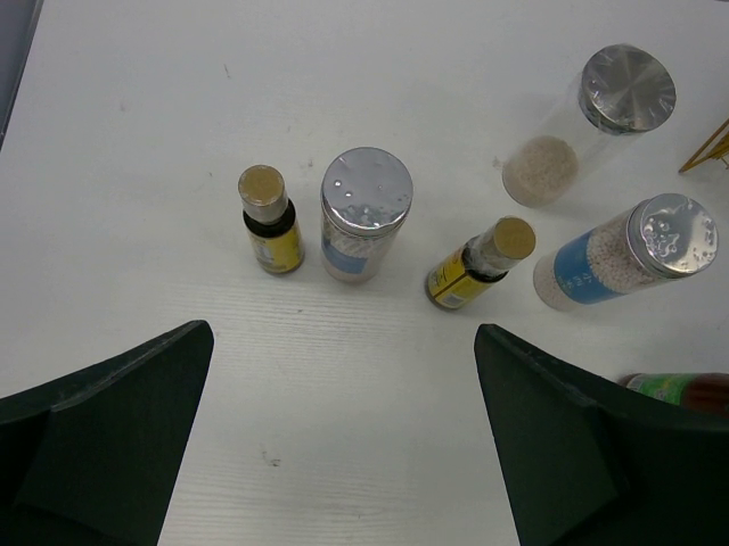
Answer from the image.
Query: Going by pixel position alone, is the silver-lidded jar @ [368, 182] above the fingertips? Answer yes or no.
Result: Yes.
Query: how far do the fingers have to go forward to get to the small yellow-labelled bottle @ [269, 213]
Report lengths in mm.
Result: Approx. 124 millimeters.
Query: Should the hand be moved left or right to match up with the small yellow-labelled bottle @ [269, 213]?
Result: Hmm, left.
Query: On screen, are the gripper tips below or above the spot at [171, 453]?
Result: The gripper tips appear above the spot at [171, 453] in the 2D image.
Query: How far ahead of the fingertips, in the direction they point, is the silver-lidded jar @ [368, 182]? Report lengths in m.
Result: That'd be 0.138 meters.
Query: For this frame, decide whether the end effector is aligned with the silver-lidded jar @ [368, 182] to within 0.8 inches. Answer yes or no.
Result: no
